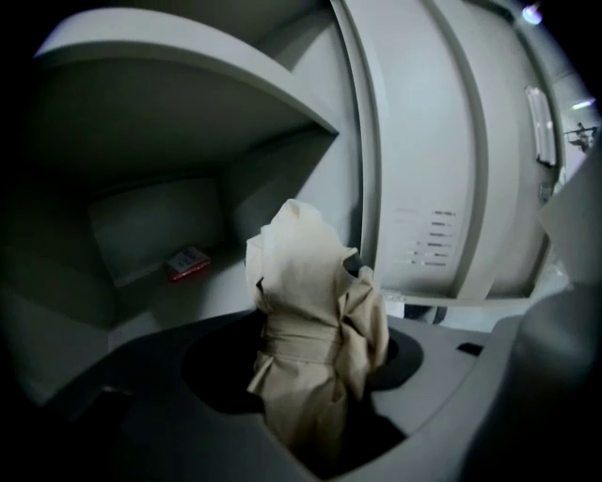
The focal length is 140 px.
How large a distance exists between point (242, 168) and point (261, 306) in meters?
0.27

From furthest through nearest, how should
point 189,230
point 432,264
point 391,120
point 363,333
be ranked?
point 189,230 → point 432,264 → point 391,120 → point 363,333

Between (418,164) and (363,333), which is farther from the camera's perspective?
(418,164)

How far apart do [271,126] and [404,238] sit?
19.6 centimetres

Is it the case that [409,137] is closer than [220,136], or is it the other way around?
[409,137]

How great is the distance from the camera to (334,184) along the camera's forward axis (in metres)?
0.19

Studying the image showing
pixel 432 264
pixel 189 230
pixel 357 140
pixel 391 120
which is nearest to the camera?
pixel 391 120

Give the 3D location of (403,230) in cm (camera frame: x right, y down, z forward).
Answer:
(10.2, -1.2, 12.4)

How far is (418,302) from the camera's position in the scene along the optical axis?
13.2 centimetres

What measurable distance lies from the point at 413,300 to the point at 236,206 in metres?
0.36

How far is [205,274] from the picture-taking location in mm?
228

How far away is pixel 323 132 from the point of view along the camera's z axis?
16.1 centimetres

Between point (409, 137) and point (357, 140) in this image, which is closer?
point (409, 137)

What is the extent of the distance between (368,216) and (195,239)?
1.188 feet

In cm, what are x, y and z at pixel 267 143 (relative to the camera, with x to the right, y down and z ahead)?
(-5.5, -16.1, 20.2)

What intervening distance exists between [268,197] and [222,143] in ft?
0.39

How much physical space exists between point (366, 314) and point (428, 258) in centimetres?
11.5

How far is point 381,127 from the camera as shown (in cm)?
9.4

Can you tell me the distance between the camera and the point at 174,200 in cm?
24.0

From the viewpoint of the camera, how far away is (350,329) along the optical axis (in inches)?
2.74

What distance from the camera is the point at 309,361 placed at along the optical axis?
0.07 metres

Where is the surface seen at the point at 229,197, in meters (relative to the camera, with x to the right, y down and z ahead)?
(-0.173, -0.107, 0.310)

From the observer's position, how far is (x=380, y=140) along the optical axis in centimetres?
10.1
